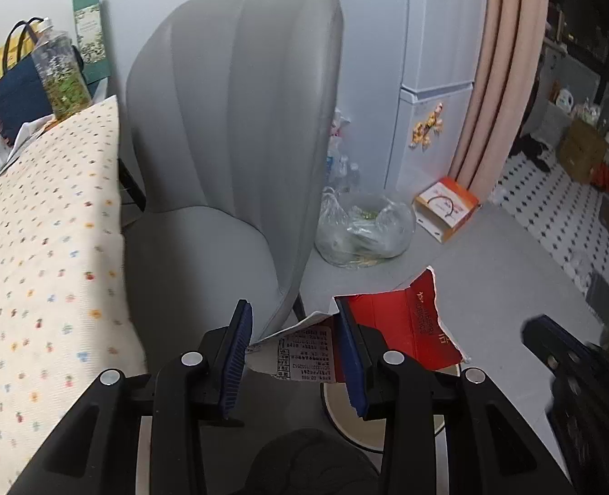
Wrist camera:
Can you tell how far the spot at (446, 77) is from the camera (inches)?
27.2 inches.
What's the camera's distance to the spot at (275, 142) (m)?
It's roughly 0.367 metres from the lens.
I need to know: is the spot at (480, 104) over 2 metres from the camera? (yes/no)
No
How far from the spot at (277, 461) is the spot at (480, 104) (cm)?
I'd say 125.2 centimetres.
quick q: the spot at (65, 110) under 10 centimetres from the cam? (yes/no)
No
